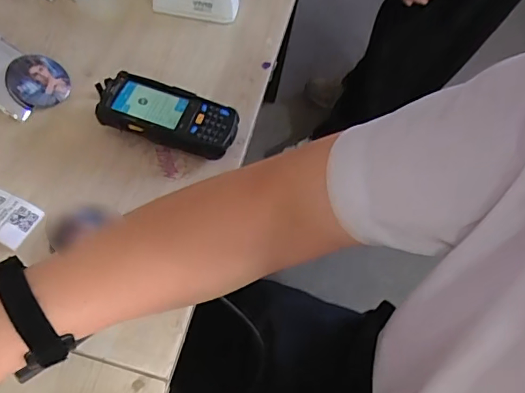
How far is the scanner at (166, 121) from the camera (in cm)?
54.6
